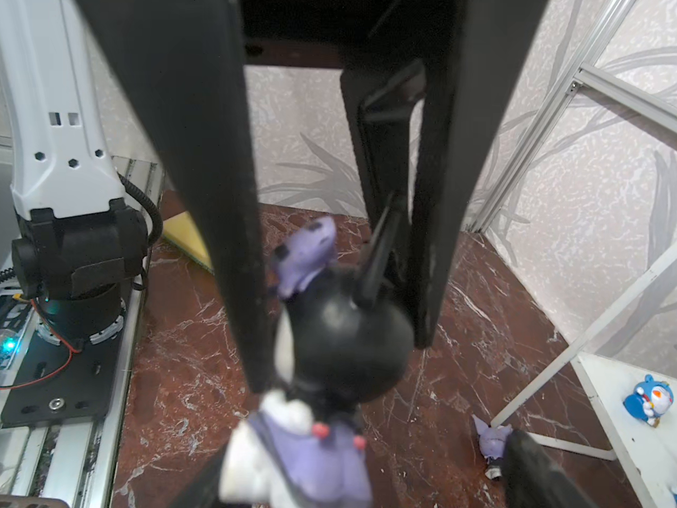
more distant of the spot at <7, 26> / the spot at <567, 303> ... the spot at <567, 303>
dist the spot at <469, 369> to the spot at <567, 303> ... 33.7cm
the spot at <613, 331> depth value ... 62.1cm
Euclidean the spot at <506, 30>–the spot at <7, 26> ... 31.3cm
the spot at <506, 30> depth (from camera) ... 5.8cm
